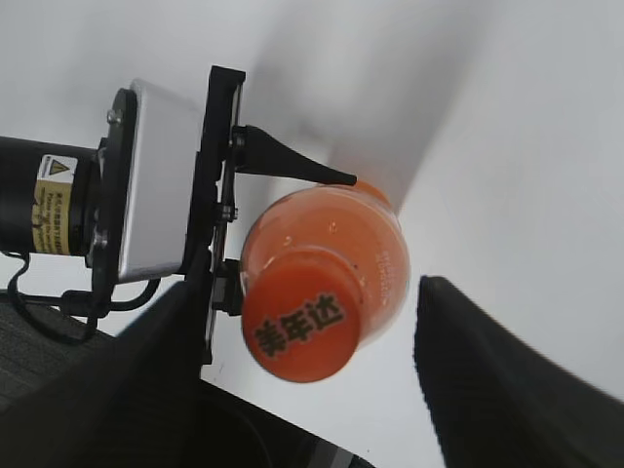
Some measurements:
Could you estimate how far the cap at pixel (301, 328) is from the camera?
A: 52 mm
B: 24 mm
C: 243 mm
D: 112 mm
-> D
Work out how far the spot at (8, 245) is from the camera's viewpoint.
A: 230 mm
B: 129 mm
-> A
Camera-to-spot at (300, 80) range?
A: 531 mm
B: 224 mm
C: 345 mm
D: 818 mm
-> C
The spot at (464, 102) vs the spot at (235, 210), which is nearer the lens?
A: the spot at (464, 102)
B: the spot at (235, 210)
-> B
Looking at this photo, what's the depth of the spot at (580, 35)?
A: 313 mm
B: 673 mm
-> A
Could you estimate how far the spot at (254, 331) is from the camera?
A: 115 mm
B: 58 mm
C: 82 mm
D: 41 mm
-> A
